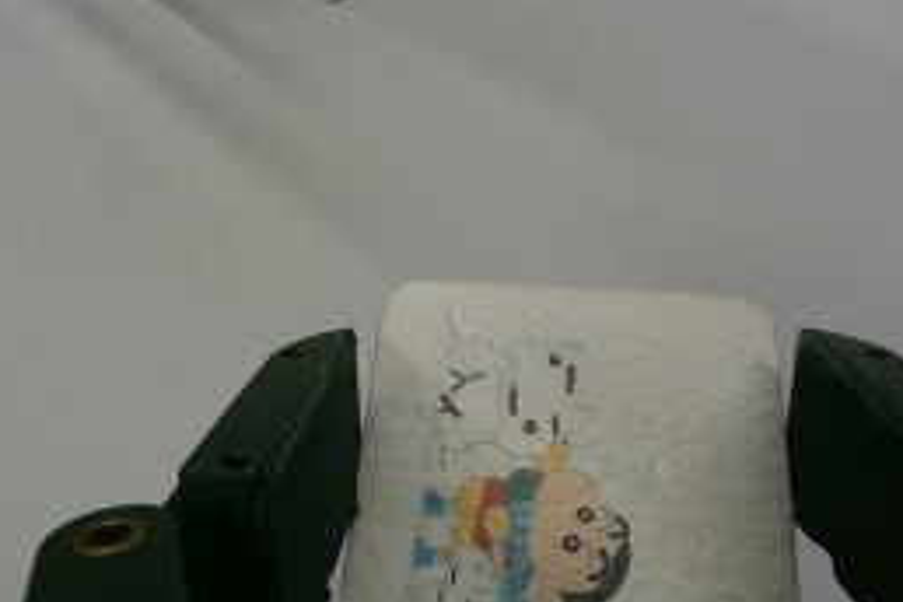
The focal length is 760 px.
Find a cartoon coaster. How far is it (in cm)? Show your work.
Pixel: (572, 568)
Edges: (361, 486), (790, 516)
Size in pixels = √((790 - 361)² + (516 - 486)²) = 430 px
Actual size ≈ 5.0 cm
Depth = focal length × actual size / size in pixels = 760 × 5.0 / 430 = 8.8 cm
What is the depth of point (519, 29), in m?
0.24
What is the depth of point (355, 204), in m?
0.20
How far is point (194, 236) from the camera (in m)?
0.19
